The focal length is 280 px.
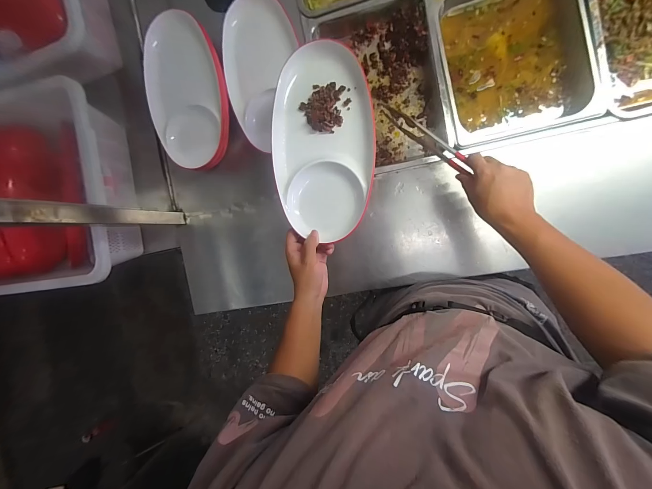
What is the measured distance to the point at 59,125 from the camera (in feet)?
2.205

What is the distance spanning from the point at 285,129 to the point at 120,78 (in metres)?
0.463

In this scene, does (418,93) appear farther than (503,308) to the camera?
Yes

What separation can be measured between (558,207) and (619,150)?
0.139m

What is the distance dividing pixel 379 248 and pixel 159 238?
591 mm

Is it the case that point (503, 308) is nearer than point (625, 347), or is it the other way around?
point (625, 347)

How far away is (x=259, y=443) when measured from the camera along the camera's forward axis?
0.310 metres

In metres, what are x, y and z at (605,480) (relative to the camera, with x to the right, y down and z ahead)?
(0.173, 0.147, 0.175)

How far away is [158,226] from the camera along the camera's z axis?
0.774 metres

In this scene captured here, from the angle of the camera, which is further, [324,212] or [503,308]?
[324,212]

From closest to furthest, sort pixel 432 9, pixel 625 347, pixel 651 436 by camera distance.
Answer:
pixel 651 436, pixel 625 347, pixel 432 9

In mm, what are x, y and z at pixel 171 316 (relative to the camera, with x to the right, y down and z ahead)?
(-880, 410, 1611)

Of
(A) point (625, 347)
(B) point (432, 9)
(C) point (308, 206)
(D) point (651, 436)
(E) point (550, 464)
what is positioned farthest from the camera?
(B) point (432, 9)

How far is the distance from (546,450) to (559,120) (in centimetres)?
61.4

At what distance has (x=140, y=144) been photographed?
28.66 inches

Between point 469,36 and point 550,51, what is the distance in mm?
163

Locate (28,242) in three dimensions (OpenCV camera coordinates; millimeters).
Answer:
(-676, -6, 642)

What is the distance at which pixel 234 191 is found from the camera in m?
0.663

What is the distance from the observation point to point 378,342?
0.372 metres

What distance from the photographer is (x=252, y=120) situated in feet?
2.044

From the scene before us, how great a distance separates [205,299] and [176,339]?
1147 mm

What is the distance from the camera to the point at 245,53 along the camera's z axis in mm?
649

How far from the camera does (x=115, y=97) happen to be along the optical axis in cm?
65.3
